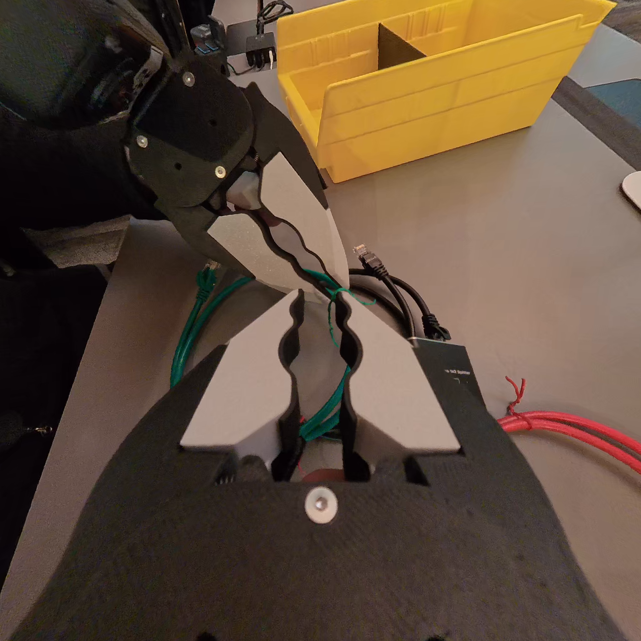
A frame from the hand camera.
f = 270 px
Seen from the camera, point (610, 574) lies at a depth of 5.7 inches.
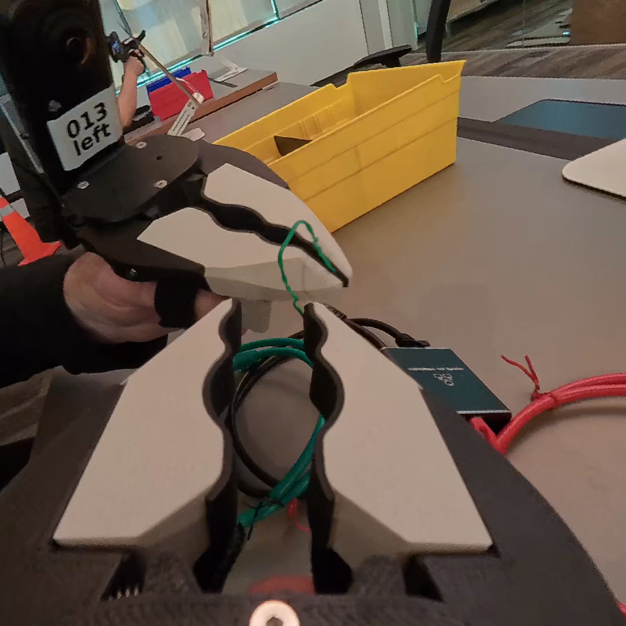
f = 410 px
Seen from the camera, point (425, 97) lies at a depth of 18.2 inches.
